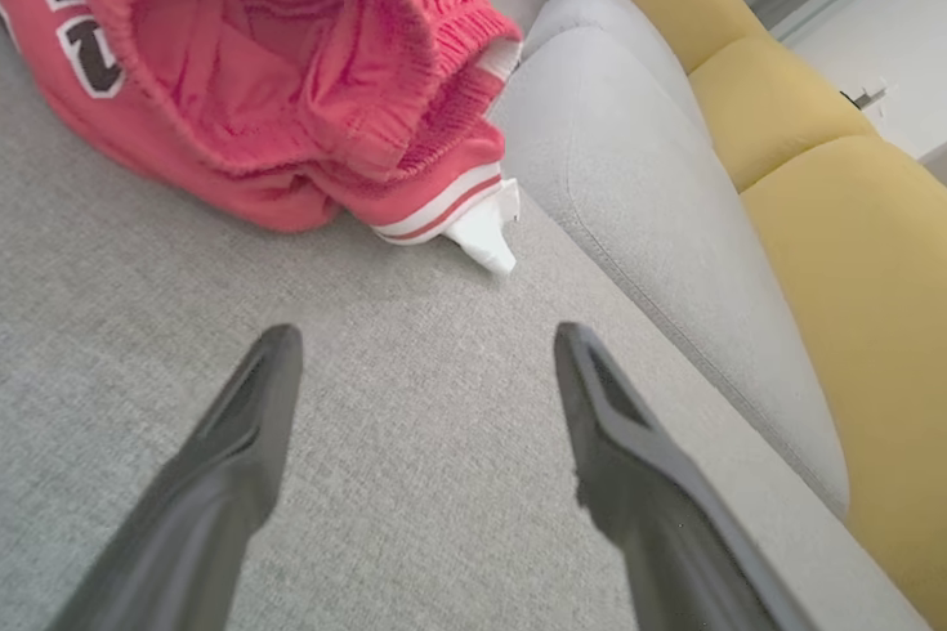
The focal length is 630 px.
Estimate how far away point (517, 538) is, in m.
0.22
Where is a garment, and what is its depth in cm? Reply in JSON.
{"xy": [263, 43], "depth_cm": 18.1}
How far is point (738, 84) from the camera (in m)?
2.10
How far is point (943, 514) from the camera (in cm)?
70.9
